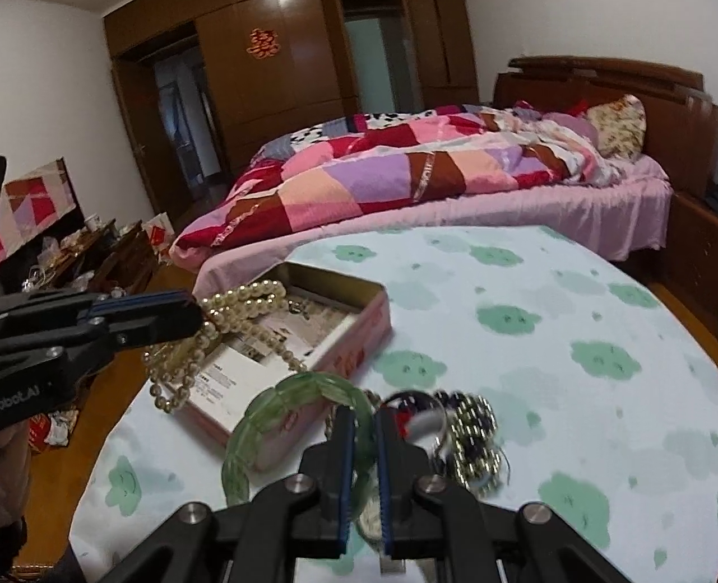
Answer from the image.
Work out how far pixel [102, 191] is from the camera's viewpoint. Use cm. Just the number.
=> 212.5
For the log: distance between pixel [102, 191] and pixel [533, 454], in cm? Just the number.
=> 307.4
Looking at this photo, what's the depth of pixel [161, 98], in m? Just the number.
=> 3.252
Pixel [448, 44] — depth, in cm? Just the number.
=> 274.6
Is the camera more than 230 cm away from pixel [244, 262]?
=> no
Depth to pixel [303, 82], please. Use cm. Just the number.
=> 283.2
